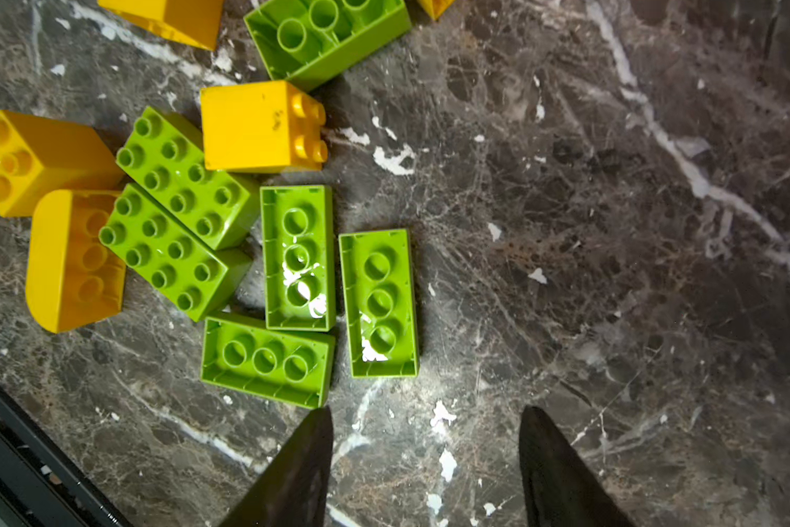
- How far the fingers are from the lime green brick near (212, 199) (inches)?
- My estimate: 5.1 in.
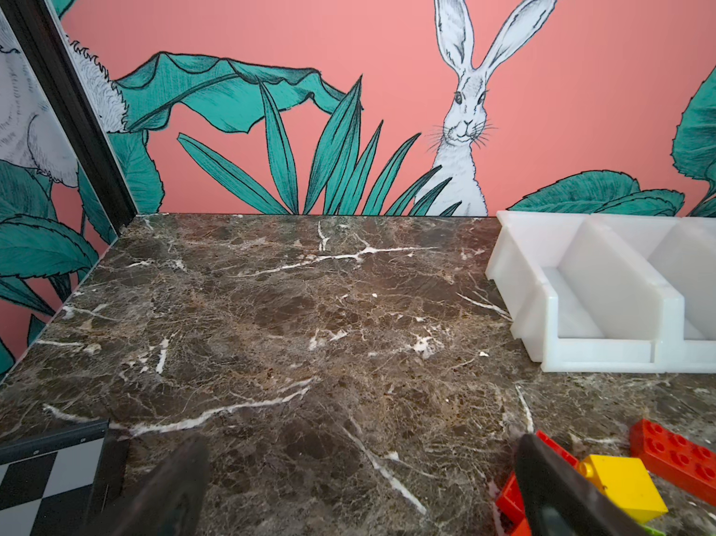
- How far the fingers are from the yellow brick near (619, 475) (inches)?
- My estimate: 9.8 in.
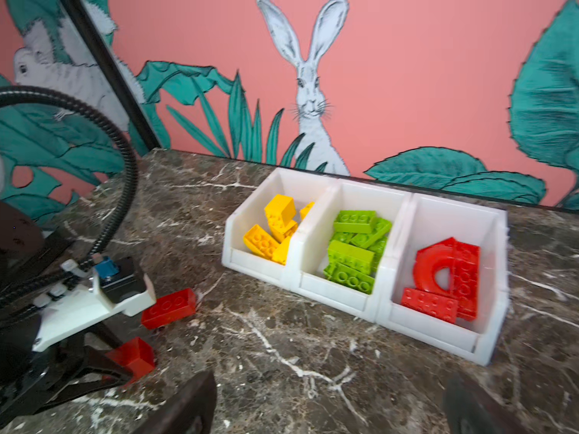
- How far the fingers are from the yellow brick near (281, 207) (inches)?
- My estimate: 13.2 in.
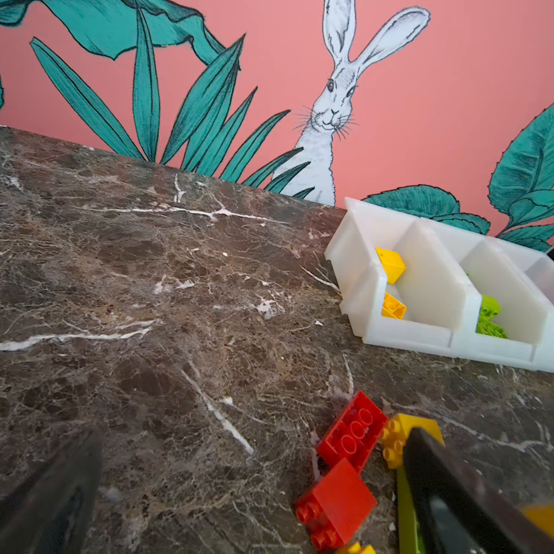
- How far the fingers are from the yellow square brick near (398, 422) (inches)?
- My estimate: 8.8 in.
